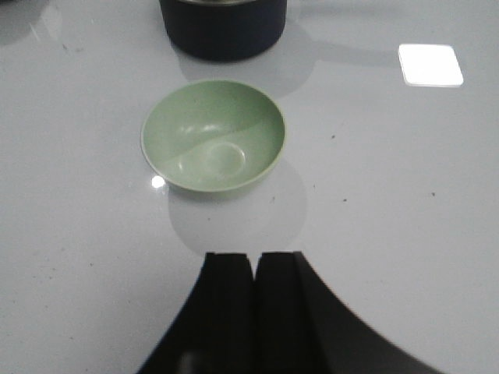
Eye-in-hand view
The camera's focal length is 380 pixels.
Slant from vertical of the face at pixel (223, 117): 25 deg
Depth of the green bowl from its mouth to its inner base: 5.4 centimetres
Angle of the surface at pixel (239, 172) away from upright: 74 deg
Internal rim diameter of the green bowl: 12.2 centimetres
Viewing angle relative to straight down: 33 deg
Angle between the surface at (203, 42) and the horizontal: 85 deg
